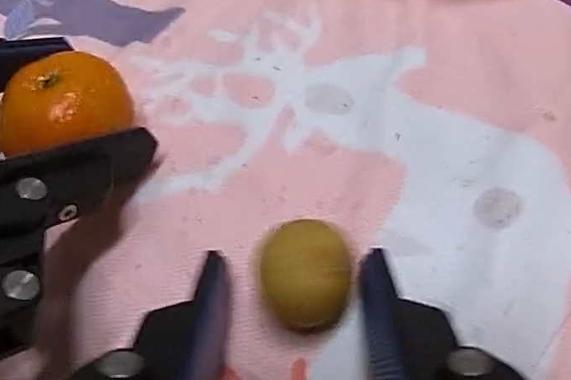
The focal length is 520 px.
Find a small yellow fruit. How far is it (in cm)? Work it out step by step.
Position in the image: (307, 274)
Edge pixels: (305, 218), (305, 334)
Span in pixels = 334 - 218 = 116 px
Real span ≈ 2.7 cm
Distance = focal length · real span / span in pixels = 520 · 2.7 / 116 = 12.1 cm
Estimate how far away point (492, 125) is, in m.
0.15
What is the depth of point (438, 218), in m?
0.13
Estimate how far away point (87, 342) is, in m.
0.12
